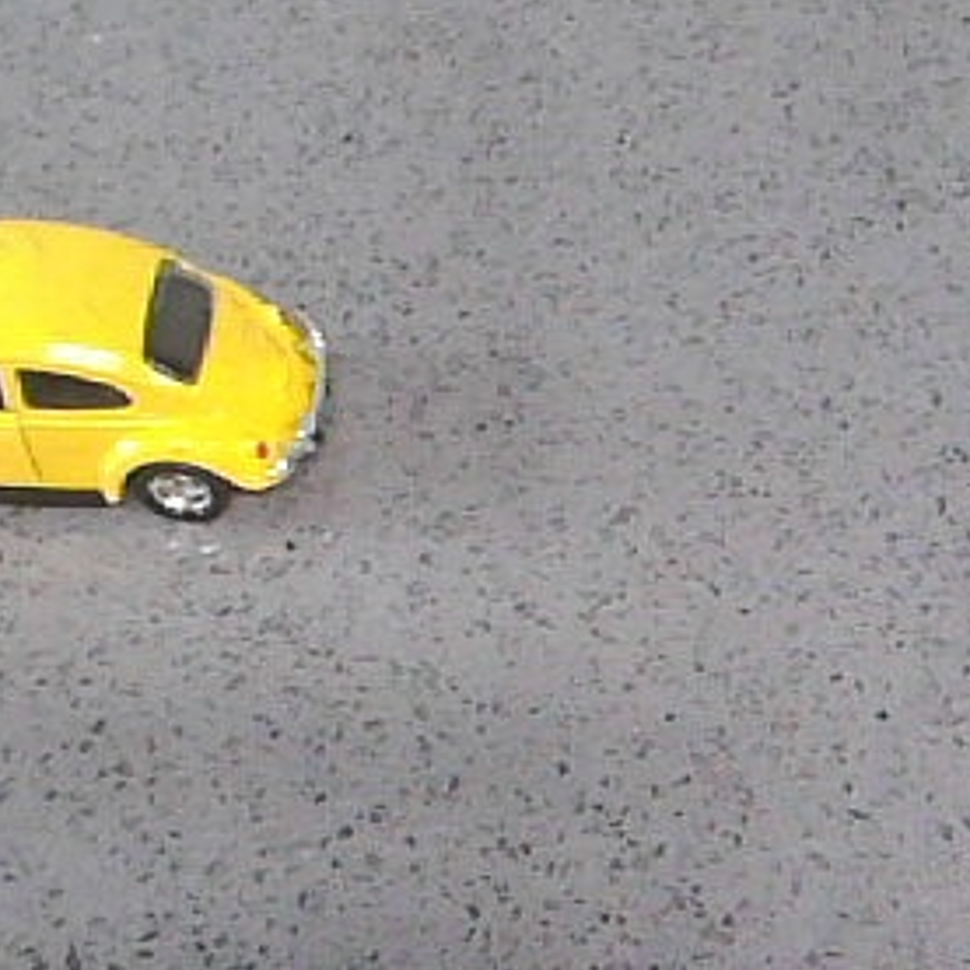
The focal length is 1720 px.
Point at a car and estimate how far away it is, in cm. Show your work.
Pixel: (19, 358)
Edges: (14, 500), (24, 223)
Apparent size = √((24 − 14)² + (500 − 223)²) = 277 px
Physical size ≈ 5.1 cm
Depth = focal length × physical size ÷ apparent size = 1720 × 5.1 ÷ 277 = 31.7 cm
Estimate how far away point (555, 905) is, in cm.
29.0
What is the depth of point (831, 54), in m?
0.404
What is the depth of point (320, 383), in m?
0.335
